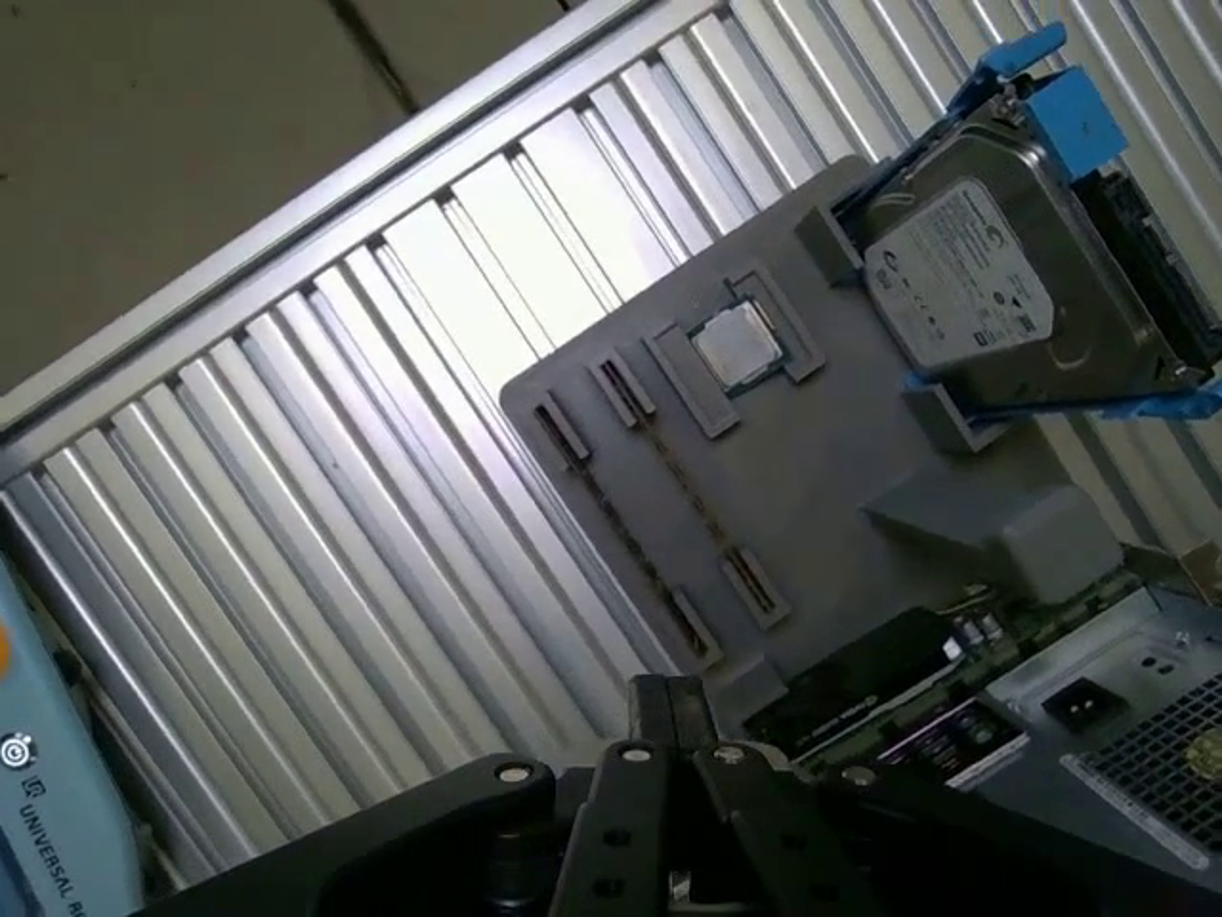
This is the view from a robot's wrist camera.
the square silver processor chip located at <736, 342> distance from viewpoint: 0.343m.
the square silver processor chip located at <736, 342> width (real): 0.032m.
